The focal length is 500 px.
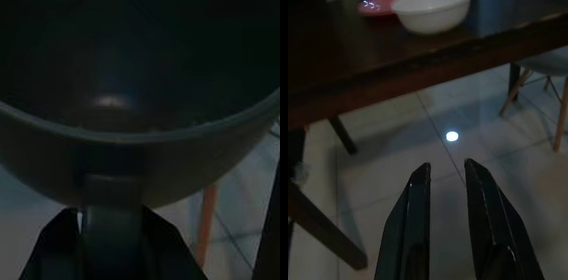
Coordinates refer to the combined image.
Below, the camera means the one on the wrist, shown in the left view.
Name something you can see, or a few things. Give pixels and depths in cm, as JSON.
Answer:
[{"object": "grey bowl", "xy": [126, 54], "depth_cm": 16.0}]

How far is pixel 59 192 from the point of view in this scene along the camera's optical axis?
4.05 inches

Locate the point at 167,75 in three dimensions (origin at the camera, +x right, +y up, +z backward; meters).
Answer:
(0.008, 0.020, -0.160)

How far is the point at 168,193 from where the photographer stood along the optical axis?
0.104m

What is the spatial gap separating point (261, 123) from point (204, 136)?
1.4cm

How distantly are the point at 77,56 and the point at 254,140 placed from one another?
0.240 feet

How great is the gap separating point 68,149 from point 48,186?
0.061 ft

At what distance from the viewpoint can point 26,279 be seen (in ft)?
0.258

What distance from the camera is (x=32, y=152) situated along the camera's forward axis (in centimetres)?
9.1

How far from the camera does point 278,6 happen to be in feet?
0.401

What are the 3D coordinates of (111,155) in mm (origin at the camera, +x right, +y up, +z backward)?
(-5, -3, -86)

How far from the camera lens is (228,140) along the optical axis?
9.3cm

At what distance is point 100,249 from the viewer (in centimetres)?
8.7

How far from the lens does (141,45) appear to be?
15.9 centimetres
